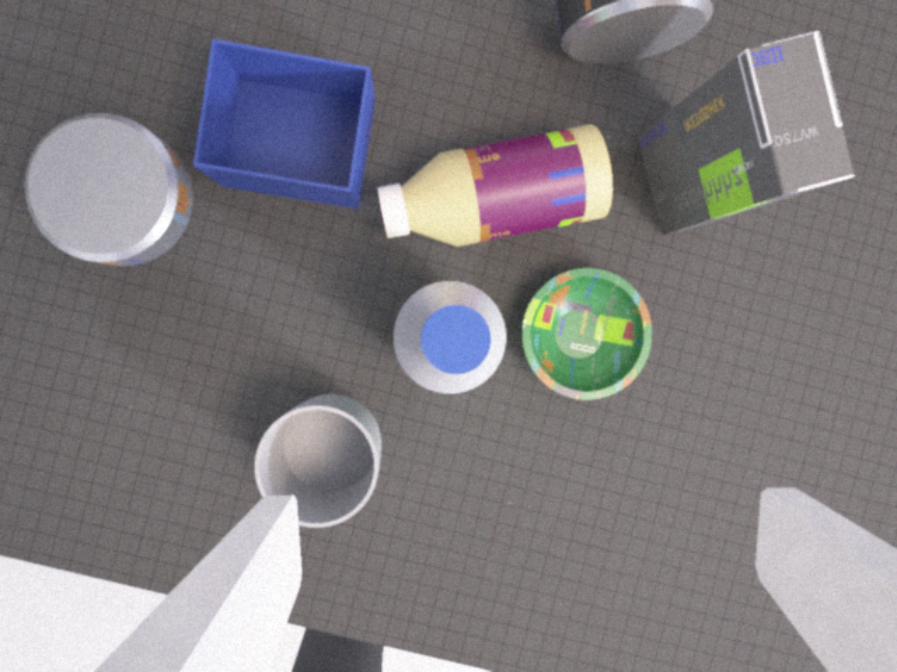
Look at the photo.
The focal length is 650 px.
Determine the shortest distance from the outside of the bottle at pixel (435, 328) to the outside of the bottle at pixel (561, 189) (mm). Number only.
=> 26
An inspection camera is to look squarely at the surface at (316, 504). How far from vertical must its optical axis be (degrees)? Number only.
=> 89
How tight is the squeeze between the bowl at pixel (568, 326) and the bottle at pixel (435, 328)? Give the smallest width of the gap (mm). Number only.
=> 22
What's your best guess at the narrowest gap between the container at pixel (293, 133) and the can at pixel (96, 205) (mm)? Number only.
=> 17
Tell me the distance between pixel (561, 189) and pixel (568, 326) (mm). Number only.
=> 95
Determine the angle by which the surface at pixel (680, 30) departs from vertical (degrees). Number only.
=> 0
